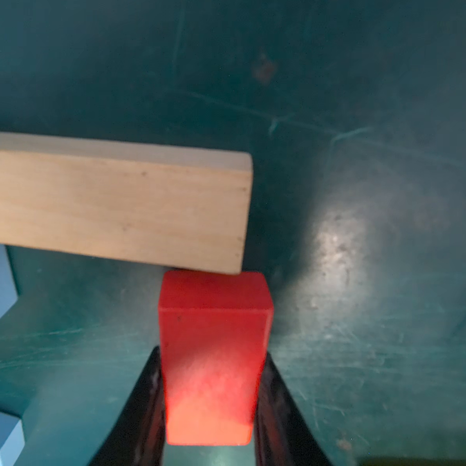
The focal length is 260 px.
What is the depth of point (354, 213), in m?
0.07
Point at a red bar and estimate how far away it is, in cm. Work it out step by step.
Location: (215, 310)
Edges: (161, 357), (265, 358)
Size in the image = √((265 - 161)² + (358 - 357)²) = 104 px
Physical size ≈ 2.8 cm
Distance = focal length × physical size / size in the image = 260 × 2.8 / 104 = 7.0 cm
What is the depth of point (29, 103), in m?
0.07
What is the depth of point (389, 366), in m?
0.09
